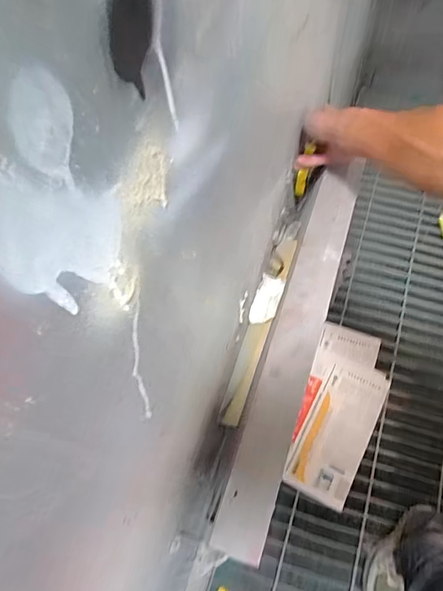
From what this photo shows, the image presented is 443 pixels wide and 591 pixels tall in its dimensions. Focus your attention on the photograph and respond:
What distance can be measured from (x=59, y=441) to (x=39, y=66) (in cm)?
14.6

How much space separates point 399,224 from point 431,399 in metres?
0.596

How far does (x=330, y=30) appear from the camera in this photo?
0.761 m

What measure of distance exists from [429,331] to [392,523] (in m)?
0.564

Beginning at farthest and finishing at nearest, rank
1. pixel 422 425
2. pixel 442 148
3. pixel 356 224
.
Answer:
pixel 356 224
pixel 422 425
pixel 442 148

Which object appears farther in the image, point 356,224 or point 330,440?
point 356,224

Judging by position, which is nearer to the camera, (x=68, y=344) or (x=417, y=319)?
(x=68, y=344)

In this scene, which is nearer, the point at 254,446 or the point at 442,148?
the point at 442,148

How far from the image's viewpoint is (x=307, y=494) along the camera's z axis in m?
1.131

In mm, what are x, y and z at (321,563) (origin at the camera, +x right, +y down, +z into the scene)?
(266, 674, 1057)

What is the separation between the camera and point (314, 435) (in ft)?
3.879

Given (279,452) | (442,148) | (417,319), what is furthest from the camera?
(417,319)

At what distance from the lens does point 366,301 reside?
1341mm

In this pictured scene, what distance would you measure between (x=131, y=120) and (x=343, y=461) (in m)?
1.168

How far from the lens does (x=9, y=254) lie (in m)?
0.136

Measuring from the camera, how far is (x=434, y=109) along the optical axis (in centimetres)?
39.1

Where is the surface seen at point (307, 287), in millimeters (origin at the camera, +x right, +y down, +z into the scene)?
(117, -10, 540)

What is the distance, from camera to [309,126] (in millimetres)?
558

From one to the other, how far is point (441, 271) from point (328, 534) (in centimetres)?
88.0

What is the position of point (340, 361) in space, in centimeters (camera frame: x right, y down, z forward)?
(36.8, 19.5, 123.7)

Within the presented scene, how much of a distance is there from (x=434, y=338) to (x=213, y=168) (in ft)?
3.934

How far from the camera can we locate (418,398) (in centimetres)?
118.7

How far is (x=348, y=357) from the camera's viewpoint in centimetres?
124.3
